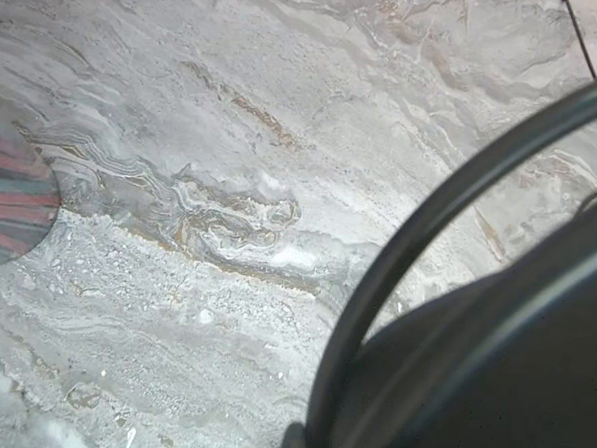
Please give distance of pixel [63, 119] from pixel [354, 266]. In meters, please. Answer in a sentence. Going straight from pixel [63, 119] to pixel [354, 266] covers 0.259 meters.
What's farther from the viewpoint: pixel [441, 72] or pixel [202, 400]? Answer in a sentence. When pixel [441, 72] and pixel [202, 400] are compared by camera distance, the farther is pixel [441, 72].
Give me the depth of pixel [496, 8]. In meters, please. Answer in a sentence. Pixel [496, 8] appears at a camera distance of 0.479 meters.
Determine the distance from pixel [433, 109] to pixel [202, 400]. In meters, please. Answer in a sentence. Pixel [433, 109] and pixel [202, 400] sit about 0.313 meters from each other.
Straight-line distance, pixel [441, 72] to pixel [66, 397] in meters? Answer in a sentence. The direct distance between pixel [441, 72] and pixel [66, 397] works out to 0.410 meters.
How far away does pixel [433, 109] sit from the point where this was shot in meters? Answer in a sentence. Relative to the camera, pixel [433, 109] sits at a depth of 0.436 meters.
